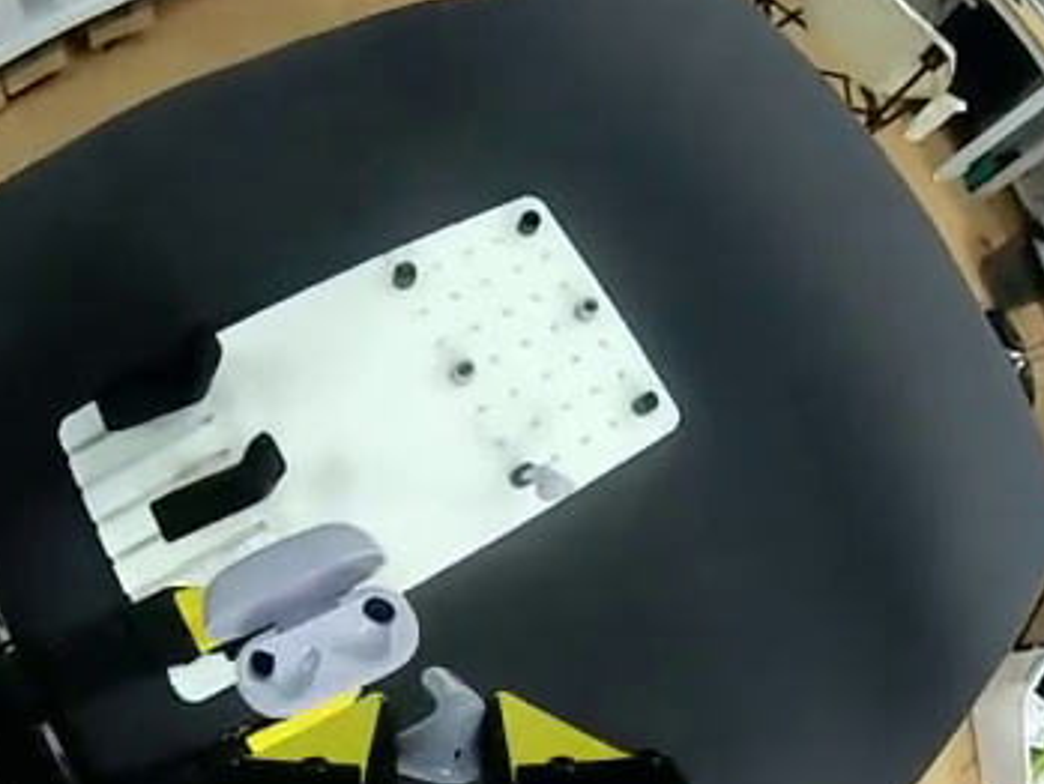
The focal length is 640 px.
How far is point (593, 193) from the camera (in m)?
0.357
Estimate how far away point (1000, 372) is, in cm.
41.7
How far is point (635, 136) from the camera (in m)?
0.373
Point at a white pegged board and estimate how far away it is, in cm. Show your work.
Position in the image: (447, 390)
Opposite edges: (288, 297), (441, 571)
Size in the image = sqrt((441 - 288)^2 + (571 - 297)^2) = 314 px
Real size: about 15.9 cm
Distance from the camera = focal length * real size / size in the image = 640 * 15.9 / 314 = 32.4 cm
